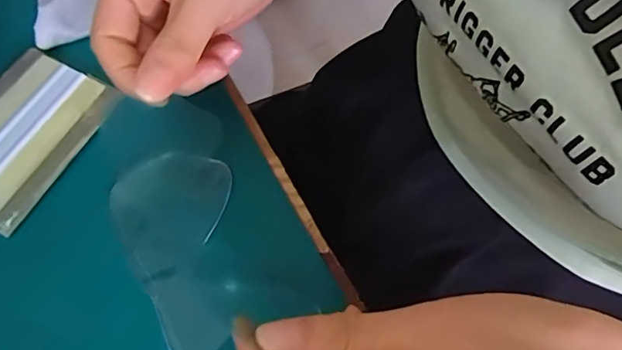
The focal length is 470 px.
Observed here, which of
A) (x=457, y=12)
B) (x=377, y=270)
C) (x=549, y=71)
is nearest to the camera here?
(x=549, y=71)

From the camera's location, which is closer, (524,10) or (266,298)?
(524,10)

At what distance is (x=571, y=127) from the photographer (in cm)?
18.5

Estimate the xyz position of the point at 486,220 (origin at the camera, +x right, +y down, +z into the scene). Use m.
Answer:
(0.113, 0.030, 0.319)

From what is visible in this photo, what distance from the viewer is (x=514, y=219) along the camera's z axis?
12.19 inches

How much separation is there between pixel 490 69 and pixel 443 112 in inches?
4.31

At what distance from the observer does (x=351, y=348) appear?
0.483 ft

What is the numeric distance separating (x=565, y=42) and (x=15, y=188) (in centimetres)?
26.1

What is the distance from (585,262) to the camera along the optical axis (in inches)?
11.84

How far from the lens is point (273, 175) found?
0.26 meters

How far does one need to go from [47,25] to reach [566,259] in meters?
0.35

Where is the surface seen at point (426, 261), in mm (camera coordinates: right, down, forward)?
(78, 60, 328)

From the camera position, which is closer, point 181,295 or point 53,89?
point 181,295

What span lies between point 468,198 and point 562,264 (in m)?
0.07

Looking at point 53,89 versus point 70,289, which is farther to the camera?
point 70,289

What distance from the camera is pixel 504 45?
0.20 meters

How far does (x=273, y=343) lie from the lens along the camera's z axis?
149 mm

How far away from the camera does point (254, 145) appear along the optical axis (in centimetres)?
25.9

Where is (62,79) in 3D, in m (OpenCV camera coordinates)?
(-0.150, -0.058, 0.265)

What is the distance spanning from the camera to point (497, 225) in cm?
31.6

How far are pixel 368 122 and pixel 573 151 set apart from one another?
0.18m

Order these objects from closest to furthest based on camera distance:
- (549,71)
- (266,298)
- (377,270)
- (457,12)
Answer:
(549,71) < (457,12) < (266,298) < (377,270)

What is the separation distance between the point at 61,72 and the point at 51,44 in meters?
0.02
